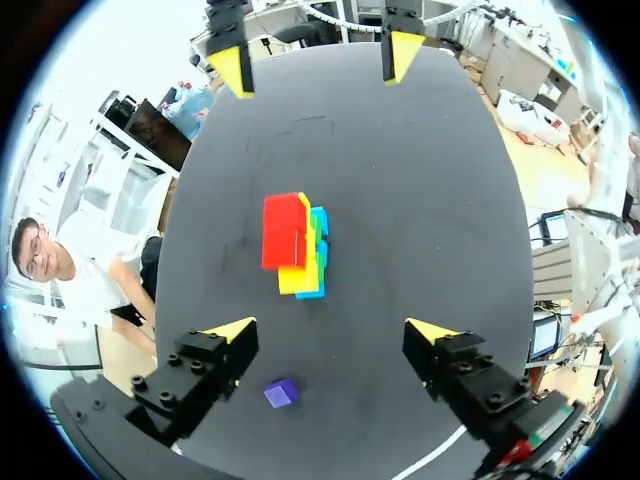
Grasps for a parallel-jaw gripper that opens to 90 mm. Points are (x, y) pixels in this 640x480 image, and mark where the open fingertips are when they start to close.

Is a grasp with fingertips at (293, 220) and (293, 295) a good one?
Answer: No

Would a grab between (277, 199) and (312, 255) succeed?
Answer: No

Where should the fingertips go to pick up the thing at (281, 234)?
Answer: [[267, 284], [318, 205]]

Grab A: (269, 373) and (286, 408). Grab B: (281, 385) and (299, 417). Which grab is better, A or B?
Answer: A

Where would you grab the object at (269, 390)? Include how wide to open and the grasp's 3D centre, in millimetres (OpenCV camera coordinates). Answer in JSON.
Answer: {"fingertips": [[258, 378], [311, 401]], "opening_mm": 81, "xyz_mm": [-63, 201, 234]}

